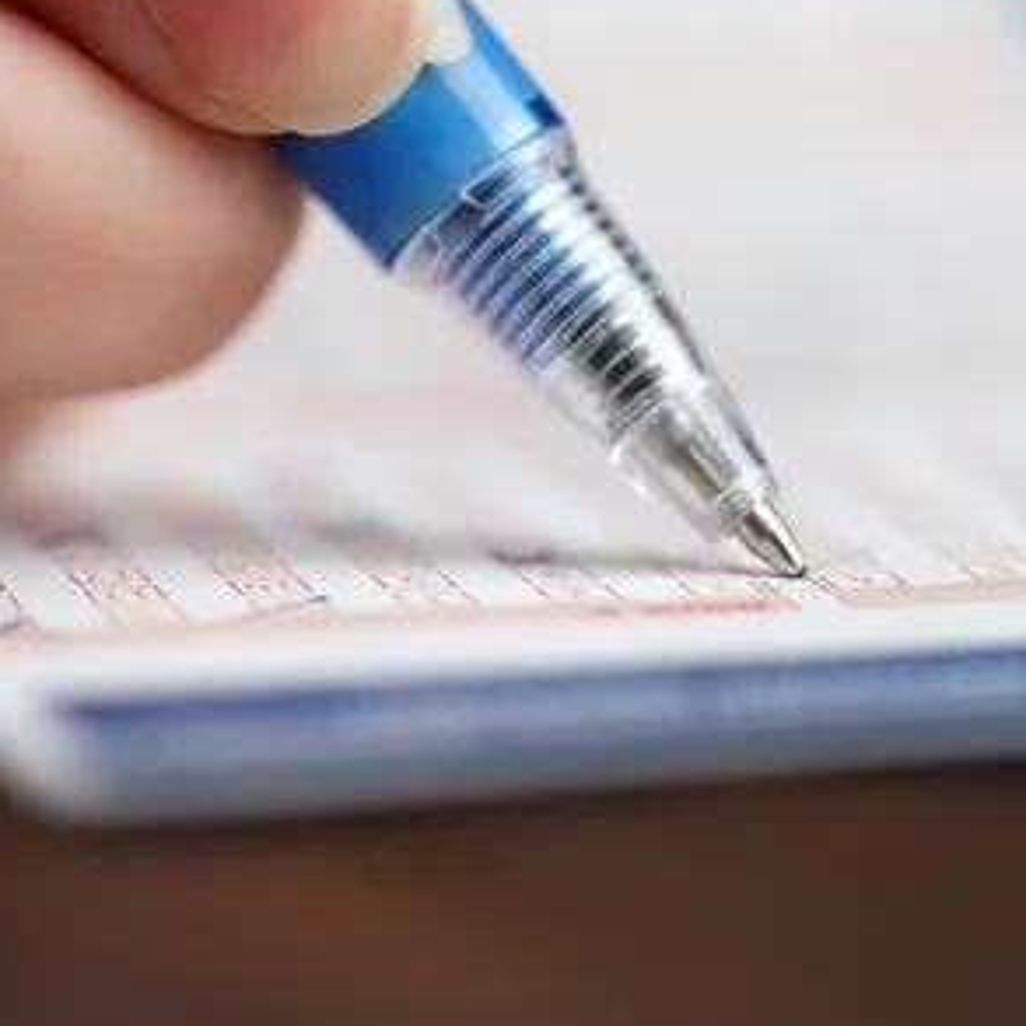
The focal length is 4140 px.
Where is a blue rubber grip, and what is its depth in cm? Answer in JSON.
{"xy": [425, 145], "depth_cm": 19.2}
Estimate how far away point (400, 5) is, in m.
0.186
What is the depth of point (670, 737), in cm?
16.5
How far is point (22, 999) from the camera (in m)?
0.146
